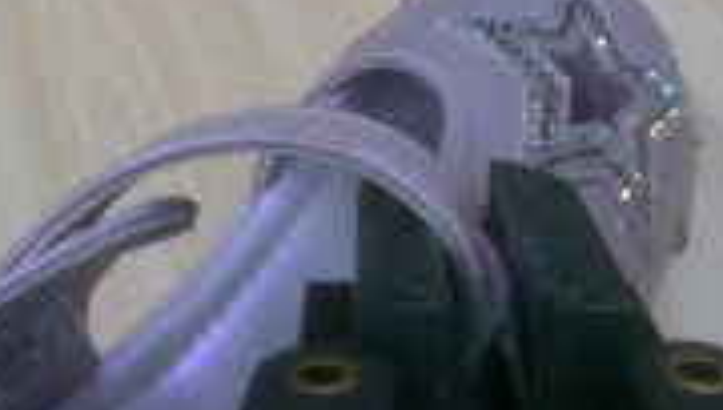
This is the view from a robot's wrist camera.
Operator: How far apart are point (355, 2) and point (471, 359) in real space, point to point? Round it. Tell me briefly.
Robot: Straight line: 15 cm.
Operator: How far does point (299, 18) lie from the point of view of this shot? Round it. Tell me briefly.
Robot: It's 23 cm away.
Operator: I need the actual distance from point (299, 18) to point (580, 347), not the on-screen one. Round it. Tell me briefly.
Robot: Straight line: 17 cm.
Operator: point (684, 395) further than 3 cm from cam
(yes/no)
Robot: Yes
Operator: Is point (471, 359) or point (90, 70) the nearer one? Tell me briefly.
Robot: The closer one is point (471, 359).
